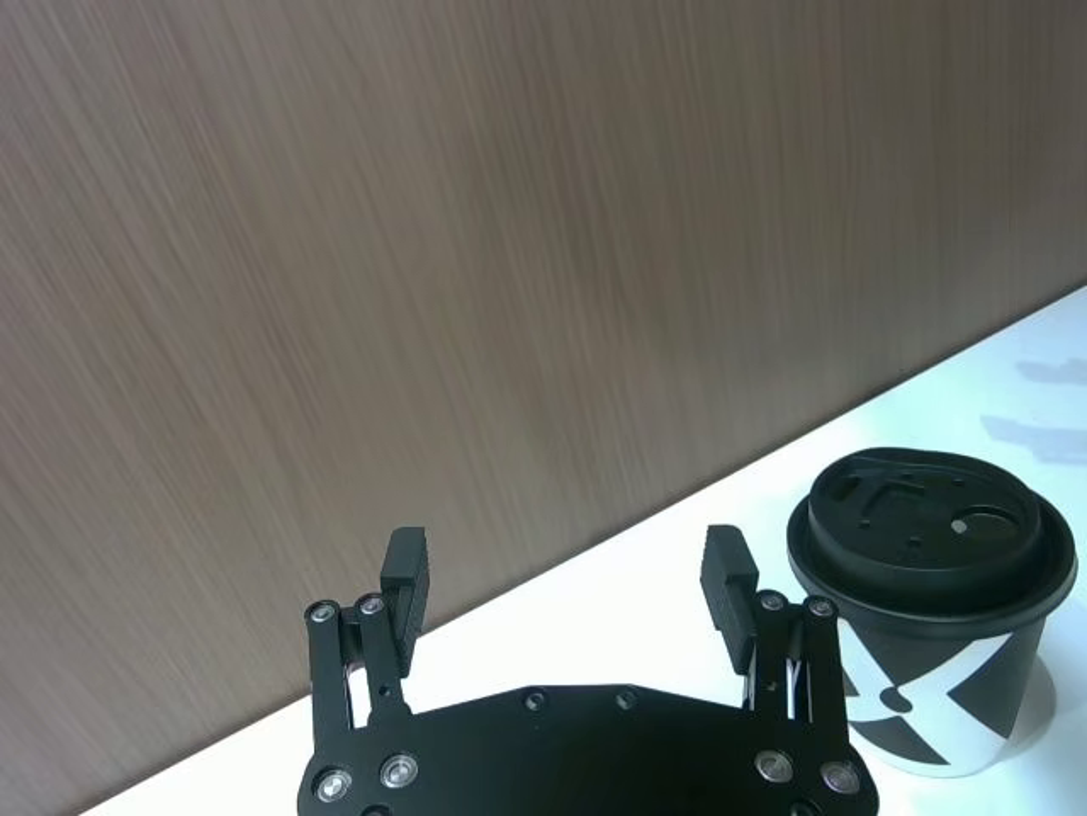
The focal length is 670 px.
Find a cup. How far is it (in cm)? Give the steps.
Location: (945, 561)
Endpoints: (788, 550), (1035, 653)
Size in pixels = √((1035 − 788)² + (653 − 550)²) = 268 px
Actual size ≈ 8.8 cm
Depth = focal length × actual size / size in pixels = 670 × 8.8 / 268 = 22.0 cm
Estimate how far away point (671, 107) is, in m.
0.378
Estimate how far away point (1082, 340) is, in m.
0.509
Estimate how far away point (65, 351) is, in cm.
29.0
